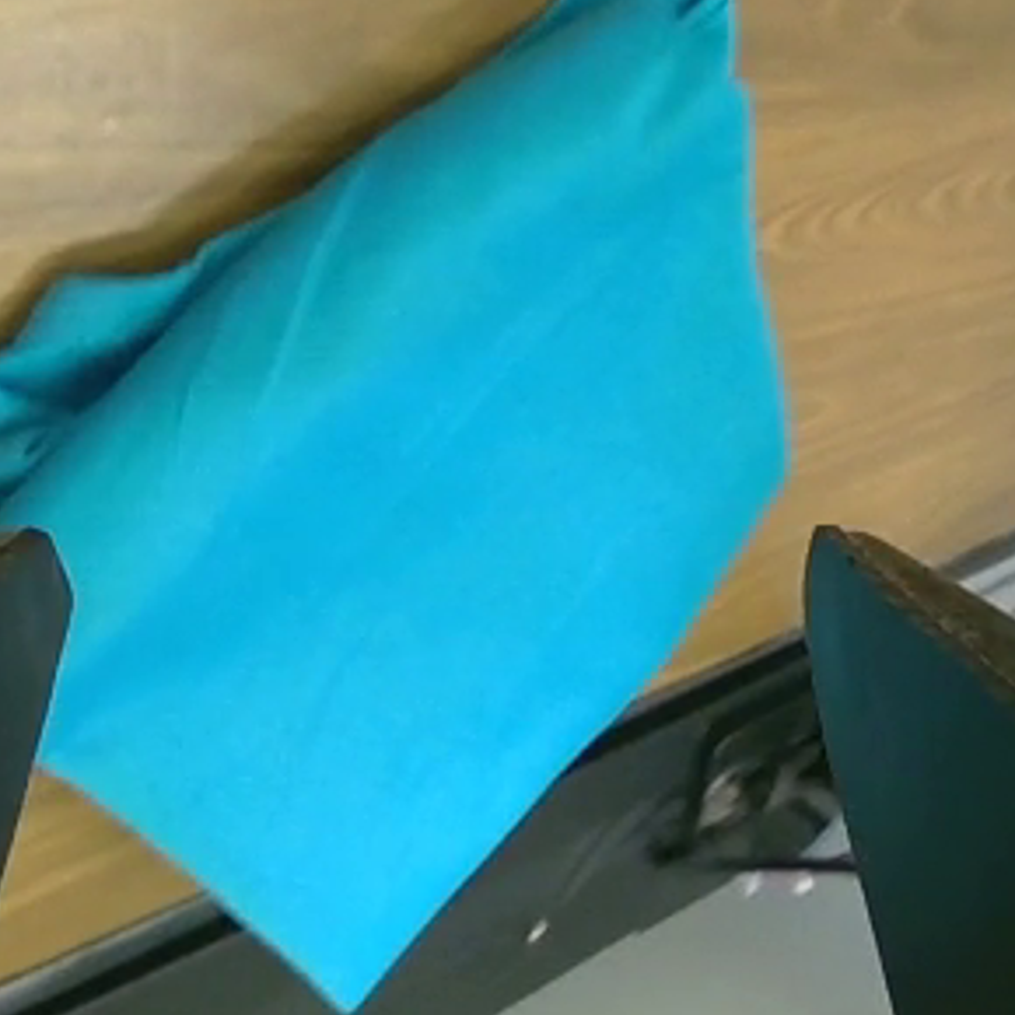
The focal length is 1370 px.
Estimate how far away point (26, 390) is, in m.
0.28
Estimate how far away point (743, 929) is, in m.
0.68
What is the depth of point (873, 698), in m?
0.12
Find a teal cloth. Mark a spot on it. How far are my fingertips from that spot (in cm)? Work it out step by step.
Where the fingertips would meet: at (431, 554), depth ≈ 14.9 cm
Teal cloth: at (393, 481), depth ≈ 31.2 cm
Ahead = object depth - fingertip depth = 31.2 - 14.9 = 16.3 cm
Right of the fingertips ≈ -1.5 cm
Down from the fingertips ≈ 0.1 cm
Total distance = sqrt(ahead^2 + right^2 + down^2) = sqrt(16.3^2 + (-1.5)^2 + 0.1^2) = 16.4 cm
